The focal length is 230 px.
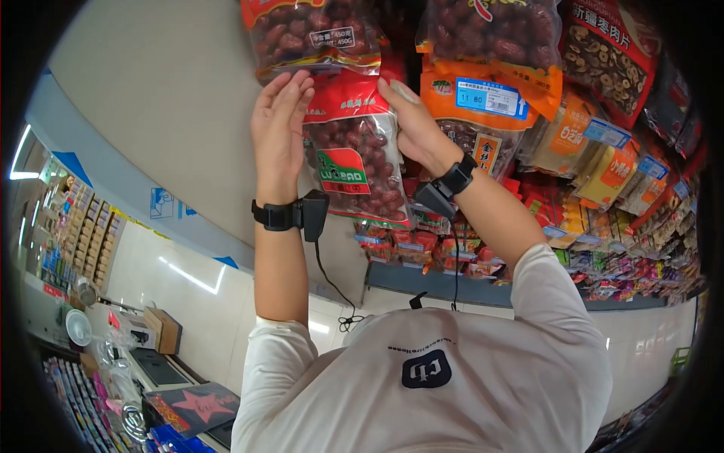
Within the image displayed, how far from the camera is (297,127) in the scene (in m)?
0.29

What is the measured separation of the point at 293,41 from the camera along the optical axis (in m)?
0.21

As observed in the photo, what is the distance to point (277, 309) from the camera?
31.7 centimetres

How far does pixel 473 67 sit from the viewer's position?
22.6cm

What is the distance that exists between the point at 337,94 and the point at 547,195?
619 mm

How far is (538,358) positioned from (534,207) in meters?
0.53

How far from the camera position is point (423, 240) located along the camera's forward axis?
93.9cm

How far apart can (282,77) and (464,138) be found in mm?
318

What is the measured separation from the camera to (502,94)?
213 mm

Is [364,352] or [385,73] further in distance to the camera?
[385,73]

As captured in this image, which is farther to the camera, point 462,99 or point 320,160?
point 320,160

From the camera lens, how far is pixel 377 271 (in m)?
1.44

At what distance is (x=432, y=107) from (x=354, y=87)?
142 millimetres

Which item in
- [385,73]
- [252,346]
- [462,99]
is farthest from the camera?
[385,73]

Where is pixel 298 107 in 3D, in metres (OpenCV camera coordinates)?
(-0.088, -0.164, 0.286)

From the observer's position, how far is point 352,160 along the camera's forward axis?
1.150 feet

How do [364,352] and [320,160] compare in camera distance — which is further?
[320,160]

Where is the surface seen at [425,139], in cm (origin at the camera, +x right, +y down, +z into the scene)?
(8.6, -11.5, 29.0)

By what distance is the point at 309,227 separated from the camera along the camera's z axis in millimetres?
316

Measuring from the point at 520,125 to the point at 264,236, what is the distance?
0.45 m

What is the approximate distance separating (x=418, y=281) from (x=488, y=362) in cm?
125.5

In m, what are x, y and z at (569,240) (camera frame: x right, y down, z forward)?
(0.709, 0.053, 0.548)

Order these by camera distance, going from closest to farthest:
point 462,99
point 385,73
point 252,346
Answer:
point 462,99 → point 252,346 → point 385,73
